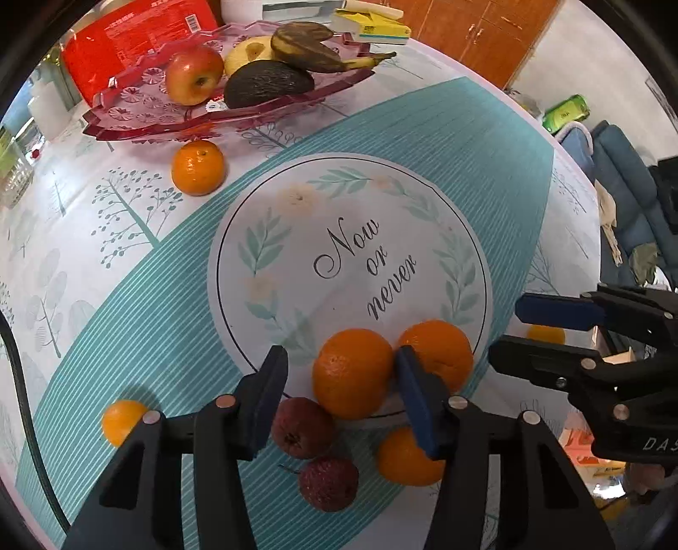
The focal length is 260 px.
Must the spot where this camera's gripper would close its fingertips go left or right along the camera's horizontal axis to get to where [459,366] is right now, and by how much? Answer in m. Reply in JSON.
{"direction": "right", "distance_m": 0.065}

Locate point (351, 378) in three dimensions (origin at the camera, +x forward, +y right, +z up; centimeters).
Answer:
(10.6, 0.6, -3.9)

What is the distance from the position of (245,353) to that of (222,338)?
0.016 metres

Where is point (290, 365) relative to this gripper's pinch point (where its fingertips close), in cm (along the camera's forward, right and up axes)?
(1.0, -2.6, -1.0)

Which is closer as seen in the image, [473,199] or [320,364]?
[320,364]

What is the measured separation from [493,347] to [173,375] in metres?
0.171

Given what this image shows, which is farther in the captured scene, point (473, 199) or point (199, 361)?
point (473, 199)

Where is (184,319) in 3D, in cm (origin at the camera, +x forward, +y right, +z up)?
(13.8, -9.3, -2.0)

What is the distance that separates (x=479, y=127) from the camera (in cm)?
26.7

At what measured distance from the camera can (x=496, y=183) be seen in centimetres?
22.8

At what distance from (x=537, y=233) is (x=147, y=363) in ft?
1.184

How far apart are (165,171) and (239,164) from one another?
68mm

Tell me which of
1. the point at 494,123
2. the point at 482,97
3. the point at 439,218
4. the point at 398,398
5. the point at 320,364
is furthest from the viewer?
the point at 482,97

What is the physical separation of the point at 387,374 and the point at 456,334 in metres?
0.049

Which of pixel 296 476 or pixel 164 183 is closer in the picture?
pixel 296 476

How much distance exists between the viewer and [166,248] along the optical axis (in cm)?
15.0

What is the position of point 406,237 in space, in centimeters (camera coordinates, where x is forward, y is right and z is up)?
(18.2, 5.0, 3.6)

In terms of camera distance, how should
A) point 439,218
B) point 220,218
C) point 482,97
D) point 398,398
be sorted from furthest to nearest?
point 482,97
point 439,218
point 220,218
point 398,398

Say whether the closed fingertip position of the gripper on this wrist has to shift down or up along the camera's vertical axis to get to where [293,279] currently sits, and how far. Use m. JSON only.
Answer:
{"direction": "up", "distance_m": 0.040}

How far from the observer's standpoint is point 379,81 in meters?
0.264

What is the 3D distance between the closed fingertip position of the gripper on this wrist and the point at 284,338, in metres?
0.034

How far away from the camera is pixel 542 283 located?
0.640 ft

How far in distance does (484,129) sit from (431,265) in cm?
25.9

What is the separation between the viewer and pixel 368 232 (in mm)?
178

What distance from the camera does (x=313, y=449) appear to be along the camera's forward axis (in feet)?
0.346

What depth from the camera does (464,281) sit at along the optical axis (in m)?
0.178

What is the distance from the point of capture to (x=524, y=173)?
0.253 meters
